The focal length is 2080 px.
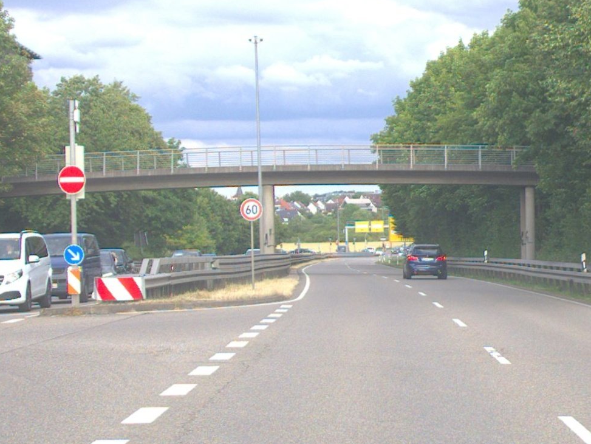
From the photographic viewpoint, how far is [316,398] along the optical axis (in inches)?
789

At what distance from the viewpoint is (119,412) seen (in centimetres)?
1850

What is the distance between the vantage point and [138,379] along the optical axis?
22749 mm

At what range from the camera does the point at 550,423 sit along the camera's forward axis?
1772cm

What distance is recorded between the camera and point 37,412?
1865 centimetres

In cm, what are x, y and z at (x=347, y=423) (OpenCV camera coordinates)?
(43, 166, 1724)

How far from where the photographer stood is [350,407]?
1892 cm

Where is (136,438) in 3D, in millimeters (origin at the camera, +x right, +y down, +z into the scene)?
(-1221, 1651, 16035)

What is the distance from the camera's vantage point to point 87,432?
654 inches

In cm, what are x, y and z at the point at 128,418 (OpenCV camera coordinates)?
(-143, 167, 1783)

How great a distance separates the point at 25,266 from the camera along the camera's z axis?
4883 cm

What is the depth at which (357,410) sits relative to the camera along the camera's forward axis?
18553 mm
